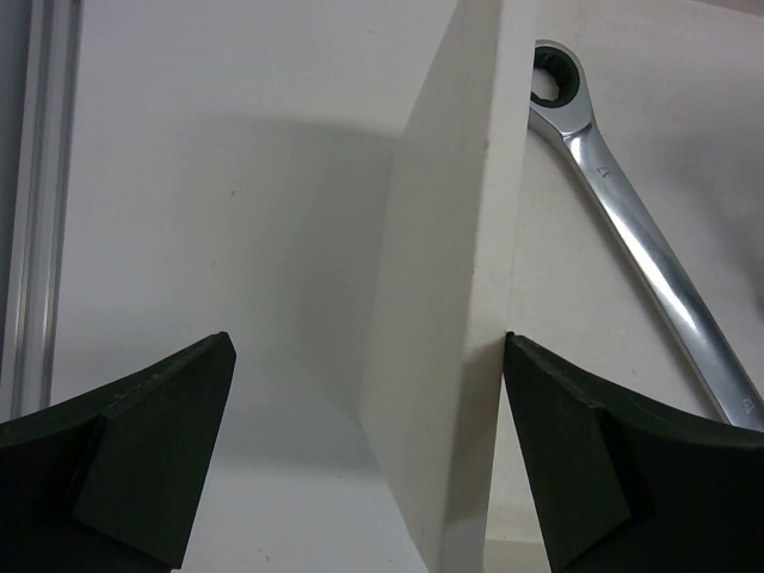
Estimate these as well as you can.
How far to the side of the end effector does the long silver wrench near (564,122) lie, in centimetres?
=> 7.9 cm to the right.
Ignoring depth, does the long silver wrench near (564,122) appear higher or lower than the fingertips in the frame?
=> Higher.
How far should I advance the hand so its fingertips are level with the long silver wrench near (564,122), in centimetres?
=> 8.8 cm.
